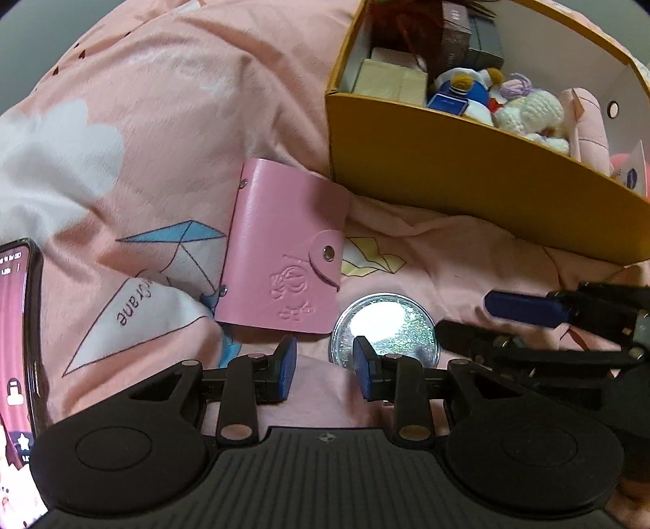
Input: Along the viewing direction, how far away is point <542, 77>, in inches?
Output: roughly 8.9 inches
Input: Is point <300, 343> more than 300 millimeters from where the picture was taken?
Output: no
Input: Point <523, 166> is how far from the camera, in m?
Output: roughly 0.132 meters
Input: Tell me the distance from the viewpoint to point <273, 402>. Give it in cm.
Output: roughly 10.3 centimeters
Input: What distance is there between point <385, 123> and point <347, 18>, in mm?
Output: roughly 184 millimeters
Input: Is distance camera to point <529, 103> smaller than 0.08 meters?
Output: no
